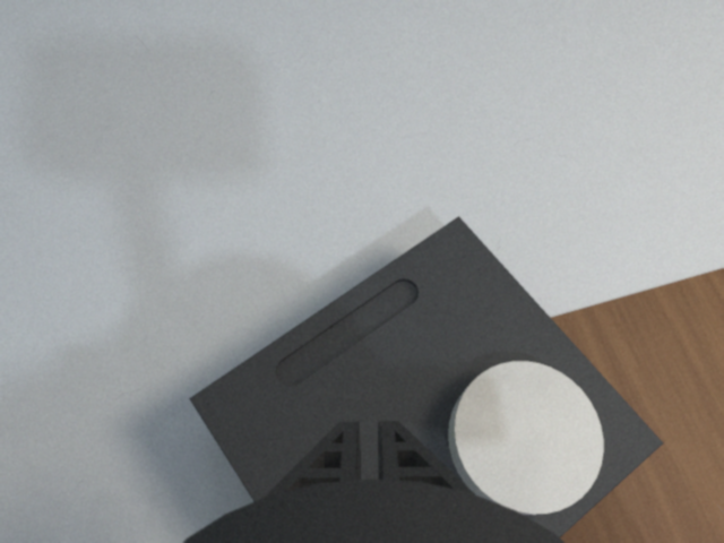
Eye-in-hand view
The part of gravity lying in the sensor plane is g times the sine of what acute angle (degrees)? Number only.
23
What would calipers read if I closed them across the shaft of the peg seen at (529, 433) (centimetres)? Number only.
5.5
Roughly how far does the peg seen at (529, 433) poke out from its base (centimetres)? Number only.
1.5
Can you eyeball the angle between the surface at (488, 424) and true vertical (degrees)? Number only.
90
